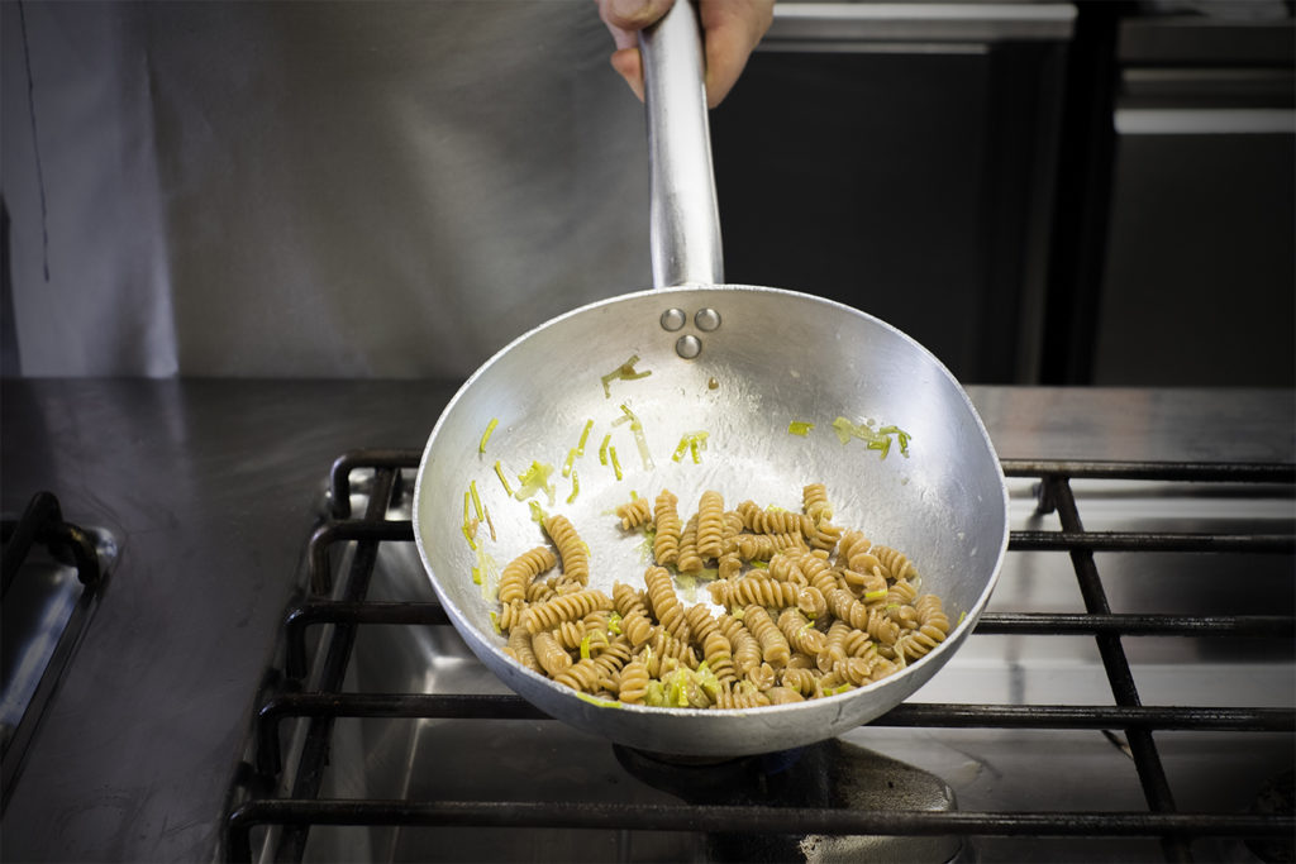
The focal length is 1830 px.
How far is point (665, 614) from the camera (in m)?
0.970
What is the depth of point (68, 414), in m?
1.209
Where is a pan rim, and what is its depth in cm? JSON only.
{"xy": [718, 712], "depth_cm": 82.9}
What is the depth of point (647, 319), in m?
1.082
